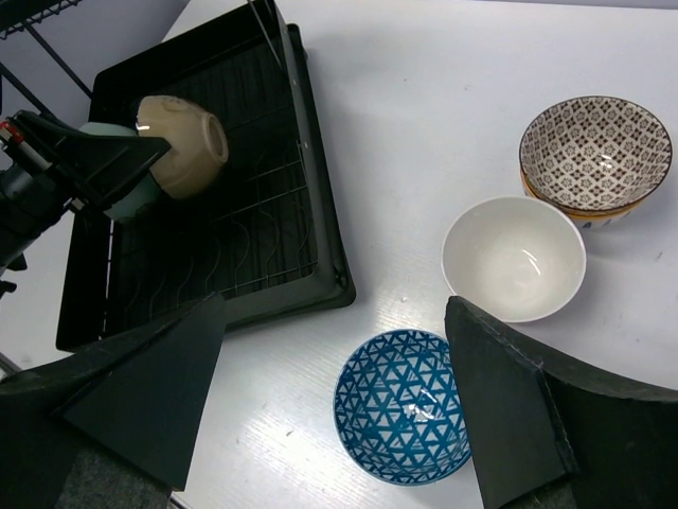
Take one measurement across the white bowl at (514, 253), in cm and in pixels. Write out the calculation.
True span ≈ 11.5 cm
Edges: (455, 222), (576, 291)
Span in pixels = √((576 - 455)² + (291 - 222)²) = 139 px
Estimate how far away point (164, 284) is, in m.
0.499
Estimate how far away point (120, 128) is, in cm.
47.1
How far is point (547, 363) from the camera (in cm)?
8.4
